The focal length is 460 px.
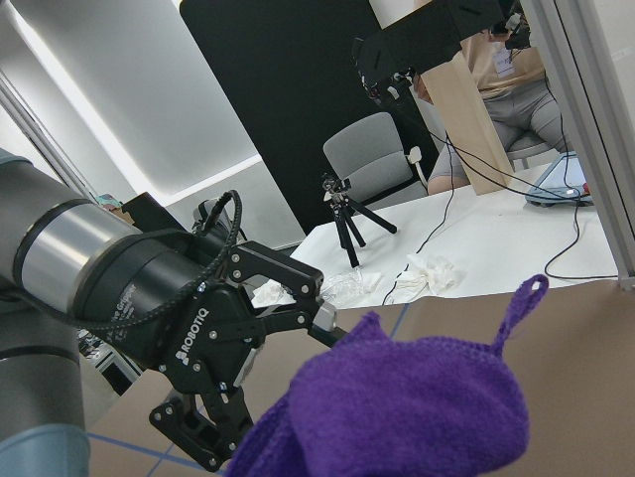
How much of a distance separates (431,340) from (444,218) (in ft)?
4.117

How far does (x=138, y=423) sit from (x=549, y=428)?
2.946 feet

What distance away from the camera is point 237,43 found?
276.8cm

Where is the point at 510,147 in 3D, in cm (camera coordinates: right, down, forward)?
(67.1, -31.3, 160.7)

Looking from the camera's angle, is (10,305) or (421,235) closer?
(10,305)

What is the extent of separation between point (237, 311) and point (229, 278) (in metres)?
0.027

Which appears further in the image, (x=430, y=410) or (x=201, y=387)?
(x=201, y=387)

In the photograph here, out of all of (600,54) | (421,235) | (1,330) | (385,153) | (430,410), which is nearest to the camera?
(430,410)

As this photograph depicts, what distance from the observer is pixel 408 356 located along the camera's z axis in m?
0.155

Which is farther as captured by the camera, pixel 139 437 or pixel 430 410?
pixel 139 437

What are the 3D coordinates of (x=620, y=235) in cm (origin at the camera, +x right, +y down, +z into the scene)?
(39.4, -0.3, 59.7)

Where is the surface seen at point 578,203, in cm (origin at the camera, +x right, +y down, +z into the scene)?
(59.7, -7.8, 105.2)

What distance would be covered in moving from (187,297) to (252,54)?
8.914ft

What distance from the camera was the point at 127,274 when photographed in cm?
31.4

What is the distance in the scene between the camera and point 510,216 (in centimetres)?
117.9

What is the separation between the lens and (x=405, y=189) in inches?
103.37

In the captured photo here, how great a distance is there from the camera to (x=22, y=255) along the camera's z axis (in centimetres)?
31.1

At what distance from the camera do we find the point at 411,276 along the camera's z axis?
115.6 cm

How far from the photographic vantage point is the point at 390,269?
1.272m

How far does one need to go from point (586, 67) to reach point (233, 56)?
8.614ft

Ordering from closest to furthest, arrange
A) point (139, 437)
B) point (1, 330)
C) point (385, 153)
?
point (1, 330), point (139, 437), point (385, 153)

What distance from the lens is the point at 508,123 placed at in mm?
1567

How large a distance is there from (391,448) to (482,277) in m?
0.949
